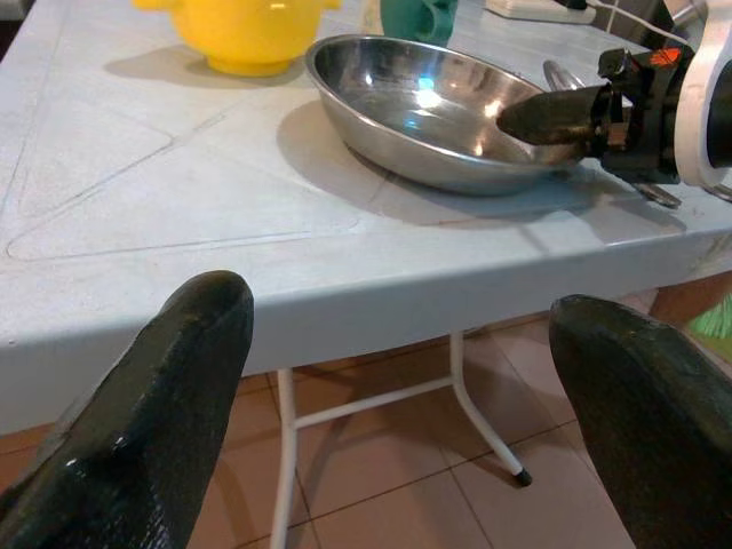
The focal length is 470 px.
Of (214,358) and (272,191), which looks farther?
(272,191)

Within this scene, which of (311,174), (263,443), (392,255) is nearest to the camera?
(392,255)

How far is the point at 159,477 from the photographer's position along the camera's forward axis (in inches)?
2.42

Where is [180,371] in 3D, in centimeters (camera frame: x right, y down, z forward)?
(-2.7, 1.4, 6.5)

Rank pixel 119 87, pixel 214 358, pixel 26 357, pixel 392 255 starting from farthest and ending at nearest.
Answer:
pixel 119 87 → pixel 392 255 → pixel 26 357 → pixel 214 358

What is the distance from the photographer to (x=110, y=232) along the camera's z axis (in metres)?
0.18

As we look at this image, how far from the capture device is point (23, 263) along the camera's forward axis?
162mm

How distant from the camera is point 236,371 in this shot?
9.4 centimetres

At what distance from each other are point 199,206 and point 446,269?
112mm

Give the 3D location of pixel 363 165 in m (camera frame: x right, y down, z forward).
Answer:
(-0.004, -0.059, 0.255)

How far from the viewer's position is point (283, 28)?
0.999 feet

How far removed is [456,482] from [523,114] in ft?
2.52

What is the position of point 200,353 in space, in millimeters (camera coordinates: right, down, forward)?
(-26, 12, 72)

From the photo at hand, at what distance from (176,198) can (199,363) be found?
156mm

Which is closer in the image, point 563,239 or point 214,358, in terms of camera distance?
point 214,358

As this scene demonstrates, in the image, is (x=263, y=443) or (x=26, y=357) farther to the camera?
(x=263, y=443)

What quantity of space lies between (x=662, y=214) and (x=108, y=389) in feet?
0.99

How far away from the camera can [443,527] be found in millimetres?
821

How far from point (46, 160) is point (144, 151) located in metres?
0.04

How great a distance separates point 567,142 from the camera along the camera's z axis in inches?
10.46

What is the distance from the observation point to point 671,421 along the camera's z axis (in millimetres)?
64

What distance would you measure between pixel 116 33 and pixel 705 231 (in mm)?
432

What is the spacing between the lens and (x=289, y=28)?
0.31m
